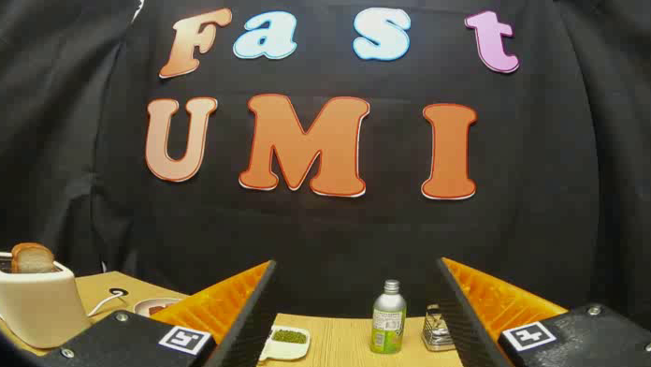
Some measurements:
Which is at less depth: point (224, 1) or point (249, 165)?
point (249, 165)
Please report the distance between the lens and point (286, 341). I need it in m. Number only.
0.546
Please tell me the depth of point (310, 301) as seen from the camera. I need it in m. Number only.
0.816
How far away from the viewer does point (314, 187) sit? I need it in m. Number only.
0.863
